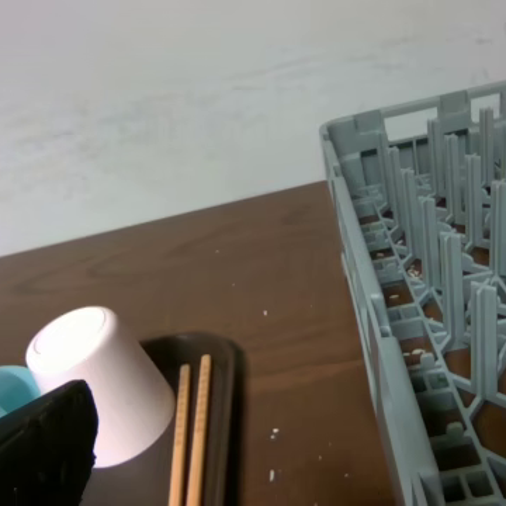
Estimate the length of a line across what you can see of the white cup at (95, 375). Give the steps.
Physical span ≈ 10.2 cm
Edge pixels: (54, 319), (148, 446)
Span in pixels = √((148 − 54)² + (446 − 319)²) = 158 px
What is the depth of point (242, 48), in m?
0.53
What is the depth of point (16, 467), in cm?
7.1
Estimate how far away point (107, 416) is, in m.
0.28
